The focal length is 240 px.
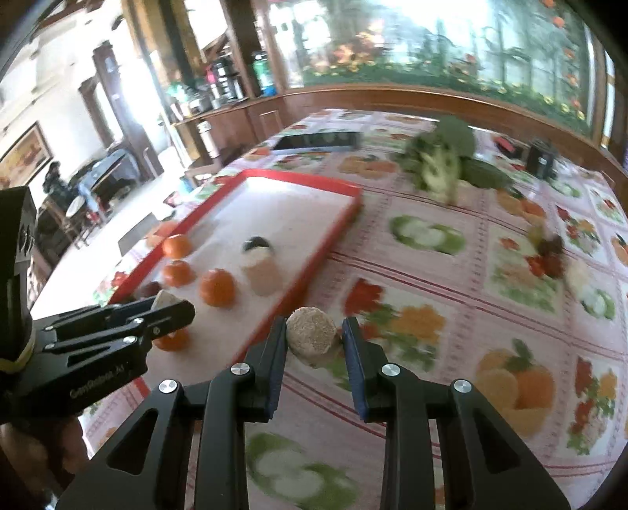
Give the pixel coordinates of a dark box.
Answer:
[540,159]

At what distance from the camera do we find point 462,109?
78.1 centimetres

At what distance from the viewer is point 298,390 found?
158 mm

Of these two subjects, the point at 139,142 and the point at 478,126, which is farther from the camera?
the point at 139,142

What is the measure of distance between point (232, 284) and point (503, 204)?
13.25 inches

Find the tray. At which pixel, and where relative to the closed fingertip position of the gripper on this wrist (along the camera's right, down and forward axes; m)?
[314,266], offset (0.001, -0.032, 0.084)

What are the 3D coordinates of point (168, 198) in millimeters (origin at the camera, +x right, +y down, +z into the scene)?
(-1447, -637, 2058)

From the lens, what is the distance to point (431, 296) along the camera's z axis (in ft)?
0.61

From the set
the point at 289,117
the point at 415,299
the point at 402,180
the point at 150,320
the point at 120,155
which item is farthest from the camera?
the point at 120,155

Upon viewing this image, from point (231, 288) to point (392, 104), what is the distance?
1.18 metres

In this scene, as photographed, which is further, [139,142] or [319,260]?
[139,142]

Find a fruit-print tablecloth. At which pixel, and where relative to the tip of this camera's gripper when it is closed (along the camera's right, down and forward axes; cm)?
[451, 298], offset (11.7, -0.5, 5.0)

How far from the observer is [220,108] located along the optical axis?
1.27 meters

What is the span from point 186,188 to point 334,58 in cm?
133.1

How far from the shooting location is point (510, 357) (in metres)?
0.13

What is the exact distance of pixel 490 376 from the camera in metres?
0.13

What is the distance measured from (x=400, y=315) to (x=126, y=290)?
31.4cm

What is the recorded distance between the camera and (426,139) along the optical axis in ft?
0.97

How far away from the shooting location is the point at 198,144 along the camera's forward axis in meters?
1.73

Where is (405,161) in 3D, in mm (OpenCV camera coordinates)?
(134, -144, 307)
